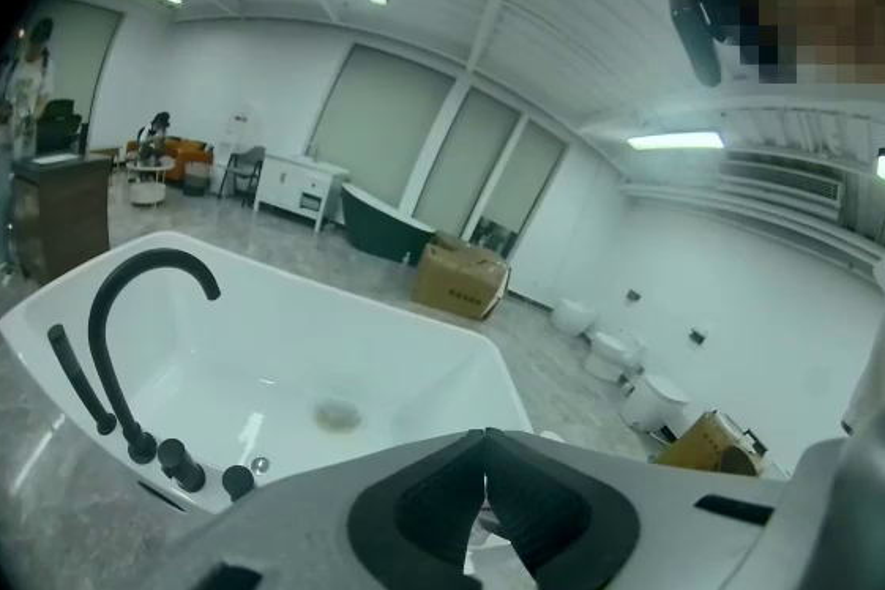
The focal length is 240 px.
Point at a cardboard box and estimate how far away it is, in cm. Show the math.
Pixel: (459, 276)
Opposite edges: (420, 264), (504, 292)
Size in pixels = √((504 − 420)² + (292 − 264)²) = 89 px
Actual size ≈ 86.5 cm
Depth = focal length × actual size ÷ size in pixels = 240 × 86.5 ÷ 89 = 233.3 cm
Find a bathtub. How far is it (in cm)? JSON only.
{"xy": [295, 373], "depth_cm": 77.8}
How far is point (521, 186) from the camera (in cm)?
345.9
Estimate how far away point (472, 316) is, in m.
2.47
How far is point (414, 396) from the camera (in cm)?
96.2
